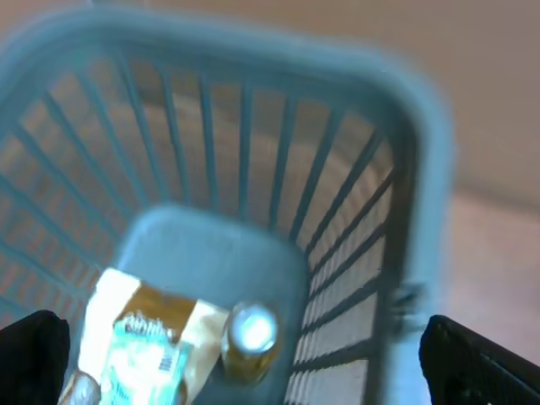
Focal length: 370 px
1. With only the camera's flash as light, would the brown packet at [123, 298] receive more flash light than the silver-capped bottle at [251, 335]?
no
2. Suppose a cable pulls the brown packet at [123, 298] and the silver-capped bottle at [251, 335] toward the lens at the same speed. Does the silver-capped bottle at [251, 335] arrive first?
yes
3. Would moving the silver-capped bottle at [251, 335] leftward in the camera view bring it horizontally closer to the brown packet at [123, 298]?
yes
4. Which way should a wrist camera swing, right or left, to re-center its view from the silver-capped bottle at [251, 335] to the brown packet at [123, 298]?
left
